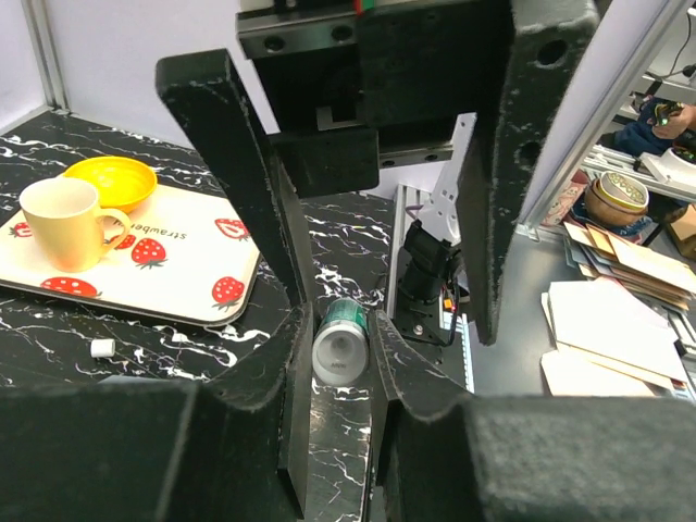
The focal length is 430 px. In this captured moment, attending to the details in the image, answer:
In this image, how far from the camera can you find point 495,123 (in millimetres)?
128

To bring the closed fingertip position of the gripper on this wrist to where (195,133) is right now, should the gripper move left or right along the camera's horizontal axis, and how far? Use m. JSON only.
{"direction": "left", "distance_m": 0.043}

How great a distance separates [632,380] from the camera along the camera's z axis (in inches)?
25.32

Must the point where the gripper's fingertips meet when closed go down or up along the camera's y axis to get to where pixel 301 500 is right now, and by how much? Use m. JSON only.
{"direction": "down", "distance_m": 0.036}

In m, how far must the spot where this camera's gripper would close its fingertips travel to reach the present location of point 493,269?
0.06

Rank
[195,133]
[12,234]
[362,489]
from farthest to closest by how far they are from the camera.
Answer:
1. [12,234]
2. [362,489]
3. [195,133]

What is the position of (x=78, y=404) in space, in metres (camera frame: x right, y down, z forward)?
(-0.022, 0.011, 0.034)

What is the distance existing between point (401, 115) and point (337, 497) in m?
0.41

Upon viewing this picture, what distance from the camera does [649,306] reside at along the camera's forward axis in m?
0.78

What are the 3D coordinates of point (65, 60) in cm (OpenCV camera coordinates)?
(-55.5, -40.0, 82.0)

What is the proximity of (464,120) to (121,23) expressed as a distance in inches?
26.79

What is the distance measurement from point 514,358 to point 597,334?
0.567 ft

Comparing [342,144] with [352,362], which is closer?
[352,362]

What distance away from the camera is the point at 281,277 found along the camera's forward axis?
16.0 centimetres

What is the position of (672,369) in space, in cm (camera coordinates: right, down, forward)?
(51.6, 16.7, 67.0)

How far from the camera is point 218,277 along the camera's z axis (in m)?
0.61

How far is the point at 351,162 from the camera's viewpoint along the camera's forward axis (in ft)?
0.58

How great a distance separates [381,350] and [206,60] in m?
0.09

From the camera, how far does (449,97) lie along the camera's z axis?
0.14m

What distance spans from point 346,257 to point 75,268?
1.276 feet

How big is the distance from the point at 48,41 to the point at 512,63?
984 millimetres

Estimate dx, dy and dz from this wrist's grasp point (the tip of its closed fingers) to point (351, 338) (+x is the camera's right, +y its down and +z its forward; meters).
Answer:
(0.003, 0.004, -0.016)

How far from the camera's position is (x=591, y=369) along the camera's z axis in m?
0.64

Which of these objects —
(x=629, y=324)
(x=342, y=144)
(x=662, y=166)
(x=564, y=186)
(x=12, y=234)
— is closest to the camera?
(x=342, y=144)

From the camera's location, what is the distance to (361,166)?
0.18 m

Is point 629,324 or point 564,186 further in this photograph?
point 564,186

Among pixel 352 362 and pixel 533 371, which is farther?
pixel 533 371
